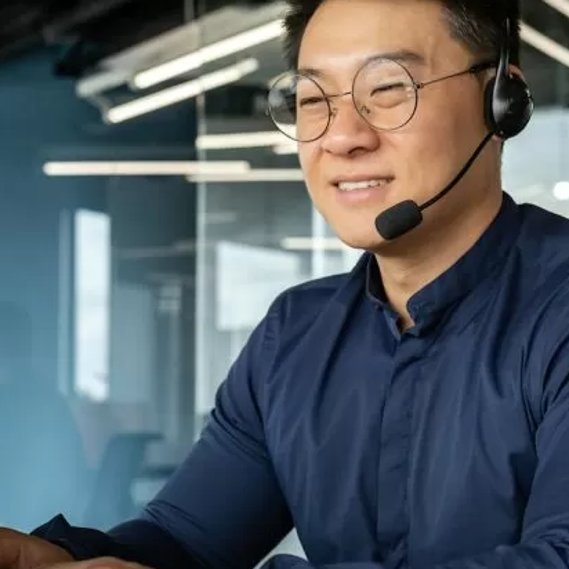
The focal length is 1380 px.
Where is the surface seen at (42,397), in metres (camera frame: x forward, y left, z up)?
(5.21, 0.91, -0.42)

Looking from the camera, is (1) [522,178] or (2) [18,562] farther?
(1) [522,178]

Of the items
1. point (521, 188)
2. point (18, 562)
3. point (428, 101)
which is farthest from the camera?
point (521, 188)

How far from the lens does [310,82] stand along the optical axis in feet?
5.65

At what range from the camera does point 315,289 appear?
1881mm

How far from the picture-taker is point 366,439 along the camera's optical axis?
1609 millimetres

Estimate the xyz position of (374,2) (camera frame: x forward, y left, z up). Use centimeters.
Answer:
(171, -11, 35)

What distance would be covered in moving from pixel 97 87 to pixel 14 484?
1542 millimetres

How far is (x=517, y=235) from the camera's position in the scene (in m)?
1.70

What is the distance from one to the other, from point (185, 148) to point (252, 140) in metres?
0.33

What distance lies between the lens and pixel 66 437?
5227 mm

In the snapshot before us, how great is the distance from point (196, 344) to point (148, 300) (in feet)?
0.84

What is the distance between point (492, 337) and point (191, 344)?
3606 millimetres

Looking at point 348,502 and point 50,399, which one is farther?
point 50,399

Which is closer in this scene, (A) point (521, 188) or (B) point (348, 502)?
(B) point (348, 502)

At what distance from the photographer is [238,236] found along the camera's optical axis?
5008mm

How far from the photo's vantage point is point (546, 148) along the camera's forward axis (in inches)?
190

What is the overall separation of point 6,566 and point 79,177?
395cm

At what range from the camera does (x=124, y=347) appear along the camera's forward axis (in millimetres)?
5187

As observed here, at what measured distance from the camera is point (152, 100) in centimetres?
523

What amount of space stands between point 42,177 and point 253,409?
3602 mm

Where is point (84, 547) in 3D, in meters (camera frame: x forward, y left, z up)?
(1.52, 0.22, -0.29)

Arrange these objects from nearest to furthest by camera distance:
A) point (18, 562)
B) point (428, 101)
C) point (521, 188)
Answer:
point (18, 562), point (428, 101), point (521, 188)
